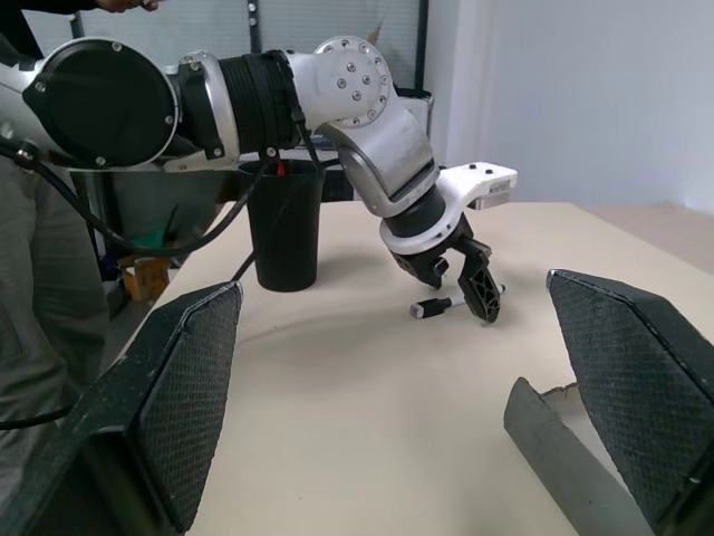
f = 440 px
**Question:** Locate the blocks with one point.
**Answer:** I don't see the blocks anywhere in the frame.

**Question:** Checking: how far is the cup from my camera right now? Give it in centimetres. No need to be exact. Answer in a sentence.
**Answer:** The depth is 39cm.

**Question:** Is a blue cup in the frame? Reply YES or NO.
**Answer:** NO

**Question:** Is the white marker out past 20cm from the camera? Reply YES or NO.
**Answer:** YES

